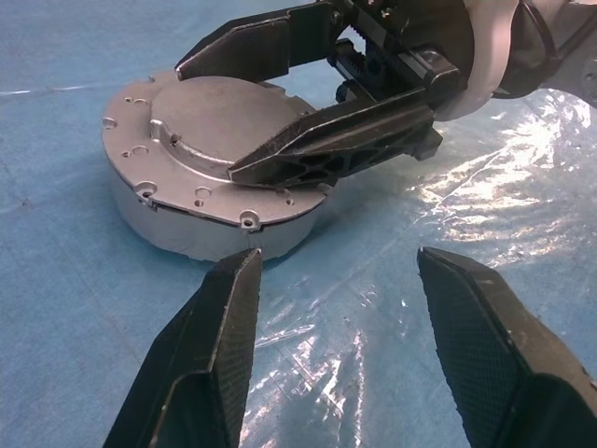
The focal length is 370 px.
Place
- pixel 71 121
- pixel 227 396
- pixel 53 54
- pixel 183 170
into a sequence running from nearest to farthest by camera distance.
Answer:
pixel 227 396, pixel 183 170, pixel 71 121, pixel 53 54

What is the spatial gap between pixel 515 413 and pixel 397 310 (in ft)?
0.287

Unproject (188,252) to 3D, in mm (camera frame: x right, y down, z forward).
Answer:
(-39, 10, 132)

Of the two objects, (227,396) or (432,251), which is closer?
(227,396)

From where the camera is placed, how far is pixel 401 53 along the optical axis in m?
0.132

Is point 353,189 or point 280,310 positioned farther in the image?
point 353,189

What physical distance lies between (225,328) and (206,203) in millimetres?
60

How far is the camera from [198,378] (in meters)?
0.060

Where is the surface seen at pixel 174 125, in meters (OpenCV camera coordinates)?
(-0.044, -0.035, 0.129)

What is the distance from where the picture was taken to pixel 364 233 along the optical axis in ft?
0.562

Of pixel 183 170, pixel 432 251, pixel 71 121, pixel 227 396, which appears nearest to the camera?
pixel 227 396

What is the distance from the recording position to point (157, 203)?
0.380 ft

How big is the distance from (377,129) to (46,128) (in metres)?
0.146

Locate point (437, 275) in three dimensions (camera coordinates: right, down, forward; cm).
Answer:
(3.4, 1.2, 9.0)

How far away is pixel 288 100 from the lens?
6.05 inches

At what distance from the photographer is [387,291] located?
0.153 metres

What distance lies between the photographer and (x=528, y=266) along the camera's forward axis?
0.607ft

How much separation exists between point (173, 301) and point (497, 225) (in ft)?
0.560

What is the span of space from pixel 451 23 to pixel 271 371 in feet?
0.450

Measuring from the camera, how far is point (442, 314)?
88 millimetres

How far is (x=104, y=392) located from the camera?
106 millimetres

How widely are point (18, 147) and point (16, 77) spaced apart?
5.4 cm

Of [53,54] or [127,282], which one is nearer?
[127,282]
